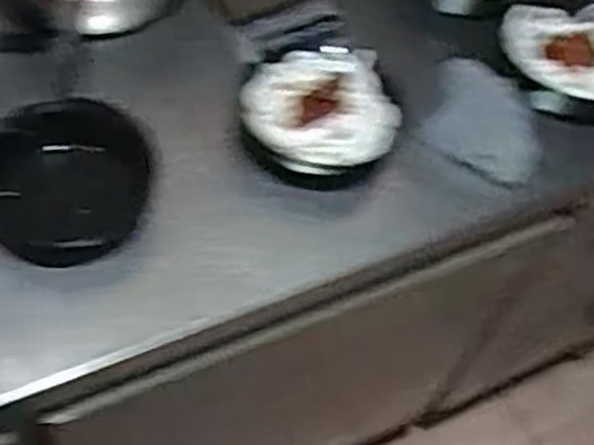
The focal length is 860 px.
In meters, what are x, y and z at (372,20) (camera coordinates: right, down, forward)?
(0.087, -0.238, 1.017)

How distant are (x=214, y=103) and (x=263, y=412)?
1.547 feet

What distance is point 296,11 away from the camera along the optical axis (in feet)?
3.218

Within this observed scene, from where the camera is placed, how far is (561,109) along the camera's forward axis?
3.274 ft

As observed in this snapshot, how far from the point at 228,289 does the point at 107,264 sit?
115 millimetres

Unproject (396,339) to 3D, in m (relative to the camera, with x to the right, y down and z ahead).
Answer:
(0.124, 0.149, 1.133)

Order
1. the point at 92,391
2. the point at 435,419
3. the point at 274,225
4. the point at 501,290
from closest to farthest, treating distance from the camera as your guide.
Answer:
the point at 92,391
the point at 274,225
the point at 501,290
the point at 435,419

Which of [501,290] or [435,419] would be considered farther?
[435,419]

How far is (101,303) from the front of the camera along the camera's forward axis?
773mm

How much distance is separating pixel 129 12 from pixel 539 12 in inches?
18.78

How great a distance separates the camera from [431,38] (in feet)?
3.354

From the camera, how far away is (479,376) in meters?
1.524

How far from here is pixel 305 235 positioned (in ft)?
2.828

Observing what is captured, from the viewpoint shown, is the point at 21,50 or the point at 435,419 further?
the point at 435,419

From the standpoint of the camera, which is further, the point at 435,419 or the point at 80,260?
the point at 435,419

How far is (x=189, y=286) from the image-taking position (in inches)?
31.42

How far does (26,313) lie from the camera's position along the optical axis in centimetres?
76.5

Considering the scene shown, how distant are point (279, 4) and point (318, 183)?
23.4cm

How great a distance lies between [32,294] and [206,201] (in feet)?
0.640

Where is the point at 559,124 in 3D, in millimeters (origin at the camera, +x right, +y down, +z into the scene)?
(290, -111, 999)

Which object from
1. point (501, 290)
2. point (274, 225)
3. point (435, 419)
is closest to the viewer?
point (274, 225)

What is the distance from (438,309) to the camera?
3.591 feet

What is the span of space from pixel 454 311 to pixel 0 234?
56.8 cm
